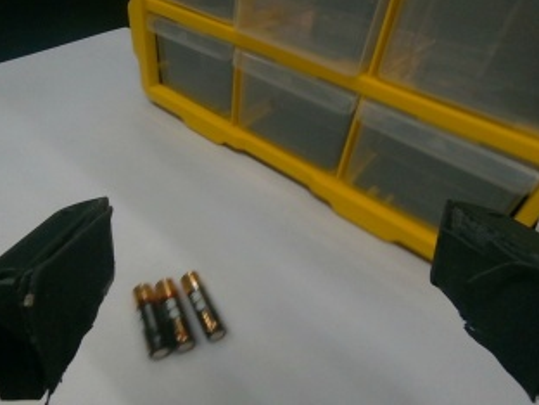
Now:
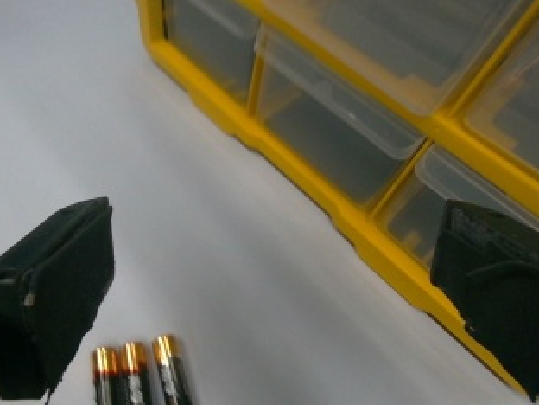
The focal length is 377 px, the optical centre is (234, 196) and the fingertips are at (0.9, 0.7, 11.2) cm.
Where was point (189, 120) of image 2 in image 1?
[186, 139]
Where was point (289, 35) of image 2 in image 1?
[257, 49]
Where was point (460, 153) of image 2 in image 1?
[384, 98]
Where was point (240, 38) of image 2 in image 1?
[221, 60]
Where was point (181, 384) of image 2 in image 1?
[208, 302]
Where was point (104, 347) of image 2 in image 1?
[143, 282]
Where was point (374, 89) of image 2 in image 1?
[318, 70]
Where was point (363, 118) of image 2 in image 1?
[316, 93]
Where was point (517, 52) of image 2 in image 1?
[394, 32]
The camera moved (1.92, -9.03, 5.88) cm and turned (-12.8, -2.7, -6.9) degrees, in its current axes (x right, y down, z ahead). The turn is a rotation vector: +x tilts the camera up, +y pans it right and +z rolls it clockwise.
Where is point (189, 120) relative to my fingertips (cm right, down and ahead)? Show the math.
In image 1: (186, 139)
Lens distortion: small
Corrected for the turn = (186, 139) rotated by (12.8, 2.7, 6.9) degrees = (214, 44)
Shift in y = 44 - 120 = -76 px
Pixels from centre = 44 - 196 = -152 px
Depth = (focal length × move down - pixels from centre × move ahead) / shift = (377 × (-9.03) - (-152) × 5.88) / (-76) = (-3404.31 - (-893.76)) / (-76) = -2510.55 / (-76) = 33.0 cm
Right of the camera = (x - centre x) × depth / focal length = (189 - 234) × 33.0 / 377 = -3.9 cm
Down from the camera = (y - centre y) × depth / focal length = (120 - 196) × 33.0 / 377 = -6.7 cm
From the fingertips = (right, down, depth) - fingertips = (-3.9, -6.7, 33.0) - (0.9, 0.7, 11.2) = (-4.8, -7.4, 21.8) cm
If I closed now, would that point be between the fingertips? no
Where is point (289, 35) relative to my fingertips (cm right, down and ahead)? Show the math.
In image 1: (257, 49)
Lens distortion: small
Corrected for the turn = (257, 49) rotated by (12.8, 2.7, 6.9) degrees = (304, -55)
Shift in y = -55 - 35 = -90 px
Pixels from centre = -55 - 196 = -251 px
Depth = (focal length × move down - pixels from centre × move ahead) / shift = (377 × (-9.03) - (-251) × 5.88) / (-90) = (-3404.31 - (-1475.88)) / (-90) = -1928.43 / (-90) = 21.4 cm
Right of the camera = (x - centre x) × depth / focal length = (289 - 234) × 21.4 / 377 = 3.1 cm
Down from the camera = (y - centre y) × depth / focal length = (35 - 196) × 21.4 / 377 = -9.1 cm
From the fingertips = (right, down, depth) - fingertips = (3.1, -9.1, 21.4) - (0.9, 0.7, 11.2) = (2.2, -9.8, 10.2) cm
If I closed now, would that point be between the fingertips? no
